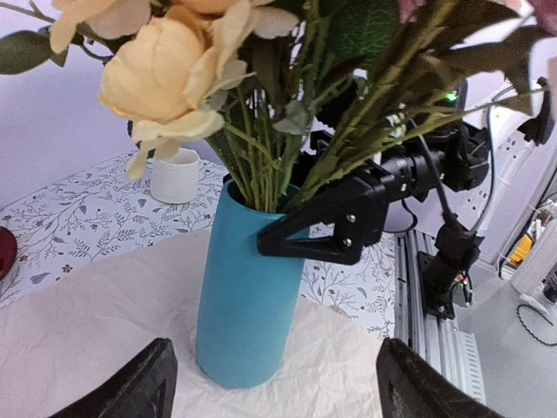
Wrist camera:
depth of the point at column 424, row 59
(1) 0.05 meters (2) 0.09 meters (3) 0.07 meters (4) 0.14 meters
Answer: 2
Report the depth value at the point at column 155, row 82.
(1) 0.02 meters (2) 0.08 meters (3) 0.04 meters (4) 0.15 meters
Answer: 2
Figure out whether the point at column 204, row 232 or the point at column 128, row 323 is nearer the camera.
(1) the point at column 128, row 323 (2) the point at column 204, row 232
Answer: 1
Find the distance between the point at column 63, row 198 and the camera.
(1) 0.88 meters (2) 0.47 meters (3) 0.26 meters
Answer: 2
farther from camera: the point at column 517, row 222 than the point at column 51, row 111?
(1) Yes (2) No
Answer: 1
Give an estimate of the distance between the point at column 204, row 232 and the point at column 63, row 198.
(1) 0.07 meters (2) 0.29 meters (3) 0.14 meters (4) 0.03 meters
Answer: 2
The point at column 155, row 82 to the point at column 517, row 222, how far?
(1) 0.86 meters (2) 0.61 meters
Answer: 1
